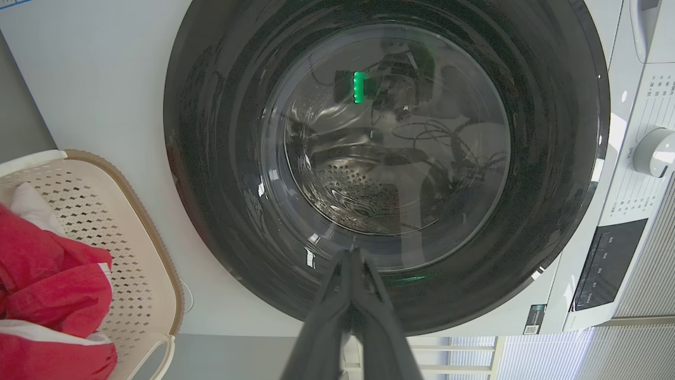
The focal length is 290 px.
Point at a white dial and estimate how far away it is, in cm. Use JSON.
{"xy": [664, 145], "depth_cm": 27.4}
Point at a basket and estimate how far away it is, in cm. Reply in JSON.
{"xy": [88, 193], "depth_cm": 34.6}
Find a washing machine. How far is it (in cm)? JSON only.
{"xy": [438, 134], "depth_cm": 32.8}
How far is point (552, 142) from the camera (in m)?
0.276
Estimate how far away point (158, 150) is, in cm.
34.8
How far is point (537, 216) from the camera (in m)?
0.307
